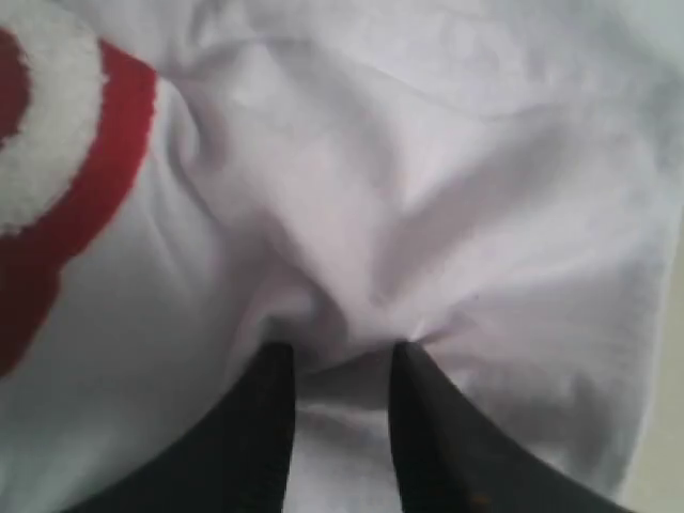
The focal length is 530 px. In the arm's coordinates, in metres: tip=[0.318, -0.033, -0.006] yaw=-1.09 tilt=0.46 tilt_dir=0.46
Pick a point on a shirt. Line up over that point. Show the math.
Shirt: at (428, 160)
Going straight down, the gripper lands at: (346, 381)
Error right in the picture ~ 0.019 m
Error up in the picture ~ 0.052 m
Picture right, in the arm's axes = (cos(yaw), sin(yaw)) = (cos(-1.09), sin(-1.09)) = (0.462, -0.887)
Picture up, in the arm's axes = (-sin(yaw), cos(yaw)) = (0.887, 0.462)
Move = error right * picture right + error up * picture up = 0.019 * (0.462, -0.887) + 0.052 * (0.887, 0.462) = (0.055, 0.007) m
Target = tip + move = (0.318, -0.033) + (0.055, 0.007) = (0.373, -0.026) m
Length of the move = sqrt(0.055**2 + 0.007**2) = 0.055 m
Already lined up (within 0.02 m)? 0.055 >= 0.02, so no
